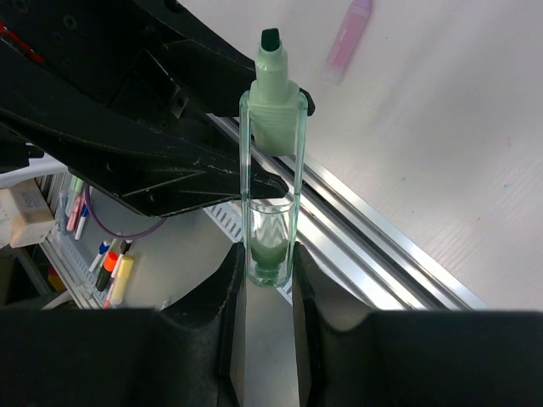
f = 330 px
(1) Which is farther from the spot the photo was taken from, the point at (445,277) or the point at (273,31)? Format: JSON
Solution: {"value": "point at (445,277)"}
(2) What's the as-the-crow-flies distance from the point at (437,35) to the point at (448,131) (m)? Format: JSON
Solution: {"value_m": 0.091}
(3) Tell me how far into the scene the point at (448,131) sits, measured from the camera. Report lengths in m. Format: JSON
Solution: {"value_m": 0.320}
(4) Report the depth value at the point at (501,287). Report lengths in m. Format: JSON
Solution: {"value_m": 0.314}
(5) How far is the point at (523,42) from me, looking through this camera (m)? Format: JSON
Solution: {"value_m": 0.281}
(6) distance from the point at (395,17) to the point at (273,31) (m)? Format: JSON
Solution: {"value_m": 0.300}
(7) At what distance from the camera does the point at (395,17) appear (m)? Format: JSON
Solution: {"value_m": 0.330}
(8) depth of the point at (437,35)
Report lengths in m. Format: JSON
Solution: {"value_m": 0.313}
